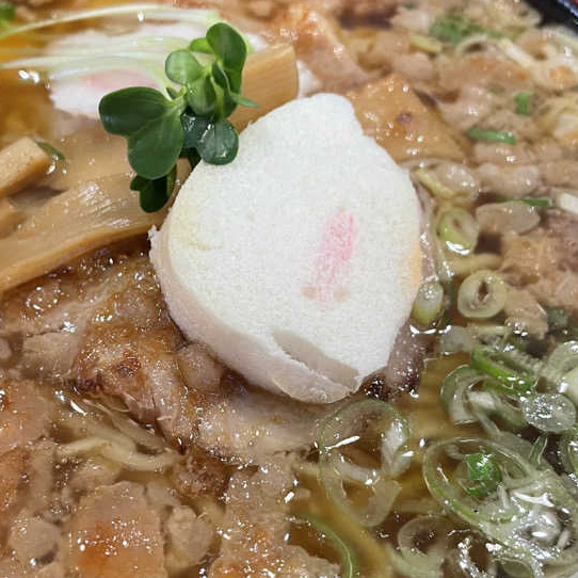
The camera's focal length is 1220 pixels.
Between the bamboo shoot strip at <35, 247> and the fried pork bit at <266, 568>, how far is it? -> 0.072 meters
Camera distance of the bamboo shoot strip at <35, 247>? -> 0.221 meters
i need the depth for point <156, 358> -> 0.206 meters
